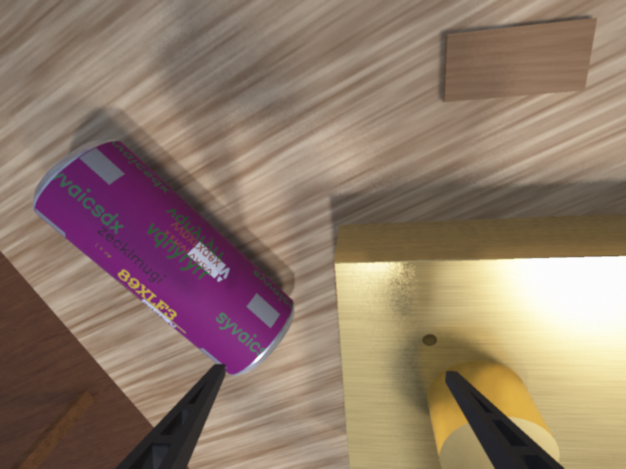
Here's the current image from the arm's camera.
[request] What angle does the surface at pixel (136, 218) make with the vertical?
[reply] 48 degrees.
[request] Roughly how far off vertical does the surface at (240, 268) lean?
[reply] 9 degrees.
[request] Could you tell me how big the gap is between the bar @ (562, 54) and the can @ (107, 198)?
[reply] 127 mm.
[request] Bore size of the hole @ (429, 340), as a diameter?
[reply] 7 mm.
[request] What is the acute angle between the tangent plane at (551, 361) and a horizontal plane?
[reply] 0 degrees.
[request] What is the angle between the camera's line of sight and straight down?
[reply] 23 degrees.
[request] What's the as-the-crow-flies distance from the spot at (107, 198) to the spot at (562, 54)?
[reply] 212 mm.
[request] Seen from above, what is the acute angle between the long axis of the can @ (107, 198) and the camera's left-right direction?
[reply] 45 degrees.
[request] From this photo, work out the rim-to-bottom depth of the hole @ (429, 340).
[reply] 6 mm.
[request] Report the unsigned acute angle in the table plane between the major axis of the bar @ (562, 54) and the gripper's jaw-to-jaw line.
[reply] 7 degrees.
